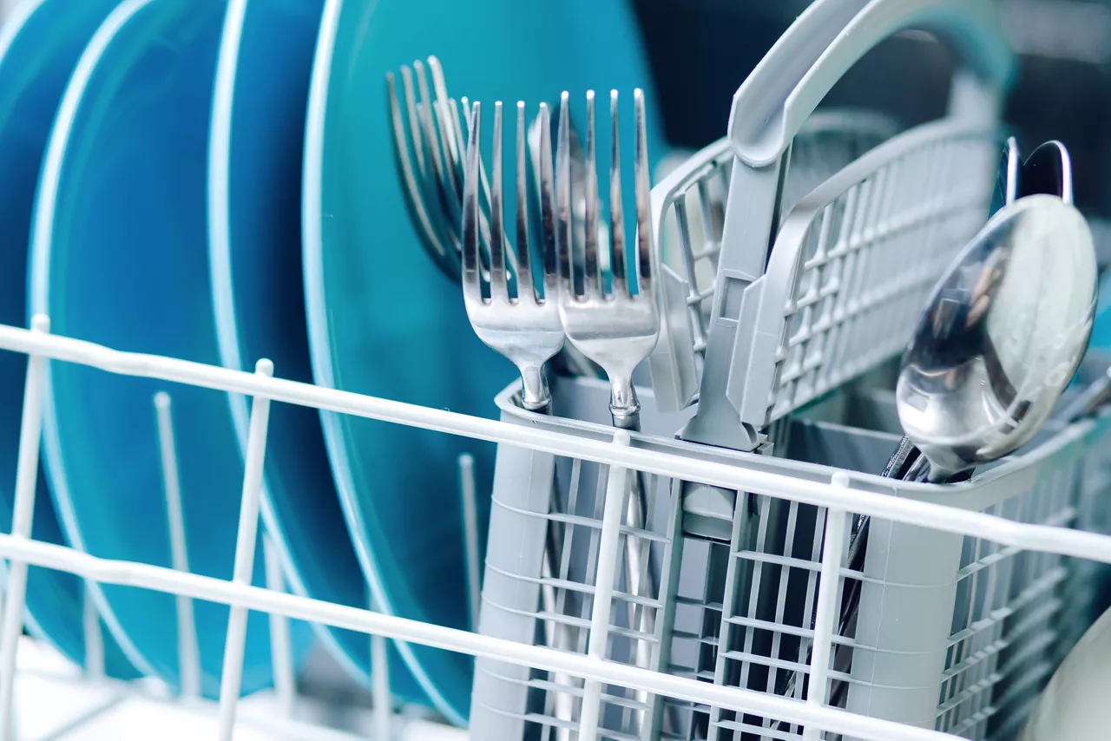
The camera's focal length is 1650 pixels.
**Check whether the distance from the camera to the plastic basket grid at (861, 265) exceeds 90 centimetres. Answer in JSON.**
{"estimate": false}

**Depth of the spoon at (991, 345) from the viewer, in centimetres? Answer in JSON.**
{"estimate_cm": 39.0}

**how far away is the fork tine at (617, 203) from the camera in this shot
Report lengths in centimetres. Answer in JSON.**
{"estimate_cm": 40.7}

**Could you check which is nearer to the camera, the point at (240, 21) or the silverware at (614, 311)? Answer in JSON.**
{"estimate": "silverware at (614, 311)"}

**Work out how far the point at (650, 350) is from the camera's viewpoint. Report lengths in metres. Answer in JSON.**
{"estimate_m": 0.415}

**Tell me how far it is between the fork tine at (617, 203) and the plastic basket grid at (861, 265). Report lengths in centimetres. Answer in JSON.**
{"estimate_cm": 12.9}

